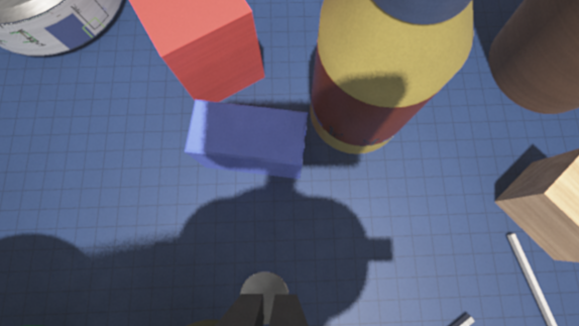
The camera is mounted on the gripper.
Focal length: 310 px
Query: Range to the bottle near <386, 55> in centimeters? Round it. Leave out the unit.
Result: 9
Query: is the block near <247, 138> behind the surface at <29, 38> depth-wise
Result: Nope.
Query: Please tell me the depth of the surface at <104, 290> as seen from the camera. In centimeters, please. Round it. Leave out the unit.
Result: 15
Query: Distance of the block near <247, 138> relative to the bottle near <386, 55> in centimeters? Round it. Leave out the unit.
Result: 7
